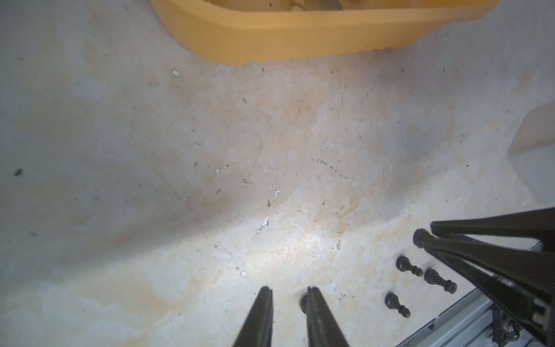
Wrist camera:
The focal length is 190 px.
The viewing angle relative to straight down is 19 degrees.
